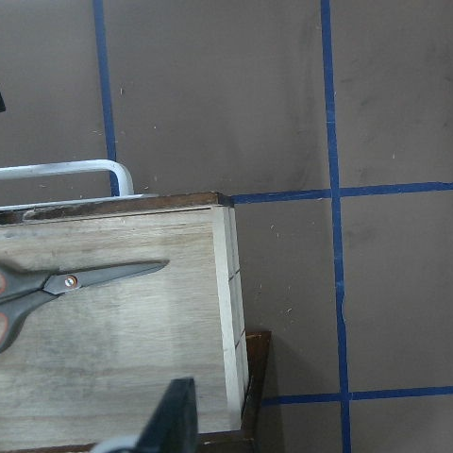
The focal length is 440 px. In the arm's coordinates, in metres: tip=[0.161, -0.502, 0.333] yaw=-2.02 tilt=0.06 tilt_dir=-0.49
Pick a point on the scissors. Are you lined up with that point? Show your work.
Scissors: at (18, 293)
Where the gripper would land: (306, 265)
Error right in the picture ≈ -0.245 m
Error up in the picture ≈ 0.000 m
Picture right, in the arm's axes = (cos(yaw), sin(yaw)) = (cos(-2.02), sin(-2.02)) = (-0.434, -0.901)
Picture up, in the arm's axes = (-sin(yaw), cos(yaw)) = (0.901, -0.434)
Move = error right × picture right + error up × picture up = -0.245 × (-0.434, -0.901) + 0.000 × (0.901, -0.434) = (0.106, 0.221) m
Goal = tip + move = (0.161, -0.502) + (0.106, 0.221) = (0.267, -0.281) m
Length of the move = √(0.106² + 0.221²) = 0.245 m
Lined up (within 0.02 m)? 0.245 ≥ 0.02, so no
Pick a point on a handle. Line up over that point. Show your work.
Handle: at (7, 316)
Where the gripper would land: (306, 265)
Error right in the picture ≈ -0.256 m
Error up in the picture ≈ -0.020 m
Picture right, in the arm's axes = (cos(yaw), sin(yaw)) = (cos(-2.02), sin(-2.02)) = (-0.434, -0.901)
Picture up, in the arm's axes = (-sin(yaw), cos(yaw)) = (0.901, -0.434)
Move = error right × picture right + error up × picture up = -0.256 × (-0.434, -0.901) + (-0.020) × (0.901, -0.434) = (0.093, 0.239) m
Goal = tip + move = (0.161, -0.502) + (0.093, 0.239) = (0.254, -0.263) m
Length of the move = √(0.093² + 0.239²) = 0.256 m
Lined up before moving (within 0.02 m)? 0.256 ≥ 0.02, so no
